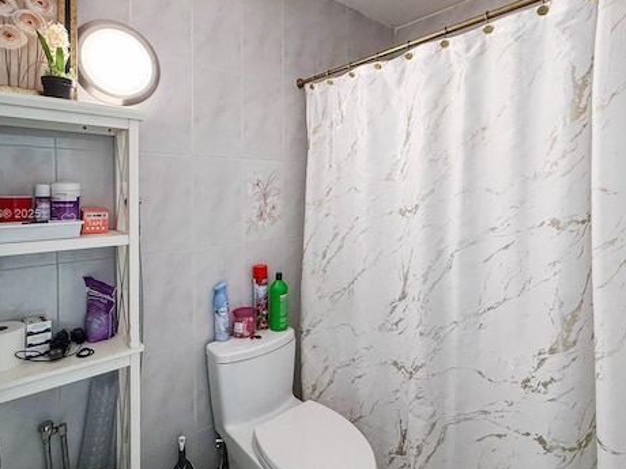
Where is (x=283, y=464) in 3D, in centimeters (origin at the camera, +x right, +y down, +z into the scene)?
(-9, 70, 121)

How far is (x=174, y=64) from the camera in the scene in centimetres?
132

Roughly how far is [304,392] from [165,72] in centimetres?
145

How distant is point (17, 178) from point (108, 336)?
20.6 inches

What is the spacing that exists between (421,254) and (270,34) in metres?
1.12

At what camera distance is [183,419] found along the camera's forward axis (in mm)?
1441

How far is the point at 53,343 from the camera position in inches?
41.7

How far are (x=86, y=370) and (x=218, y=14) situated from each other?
4.28 ft

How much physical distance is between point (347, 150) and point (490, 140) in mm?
571

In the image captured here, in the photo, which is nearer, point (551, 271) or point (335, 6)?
point (551, 271)

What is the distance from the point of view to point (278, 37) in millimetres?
1624

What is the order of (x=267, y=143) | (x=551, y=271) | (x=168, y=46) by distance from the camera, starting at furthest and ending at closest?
(x=267, y=143), (x=168, y=46), (x=551, y=271)

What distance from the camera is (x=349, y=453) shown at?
50.1 inches

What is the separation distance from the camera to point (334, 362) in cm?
168

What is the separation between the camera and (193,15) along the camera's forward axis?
4.45ft

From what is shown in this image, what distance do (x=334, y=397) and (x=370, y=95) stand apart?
127cm

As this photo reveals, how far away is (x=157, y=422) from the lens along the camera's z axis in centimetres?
138

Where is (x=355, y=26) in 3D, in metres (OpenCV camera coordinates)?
(0.22, -1.09, 1.94)

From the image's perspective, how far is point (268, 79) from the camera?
1604 millimetres

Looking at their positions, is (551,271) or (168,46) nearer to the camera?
(551,271)

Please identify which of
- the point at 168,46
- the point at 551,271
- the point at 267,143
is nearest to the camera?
the point at 551,271

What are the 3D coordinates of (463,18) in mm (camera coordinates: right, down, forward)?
(741, -1073, 1845)

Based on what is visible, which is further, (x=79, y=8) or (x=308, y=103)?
(x=308, y=103)
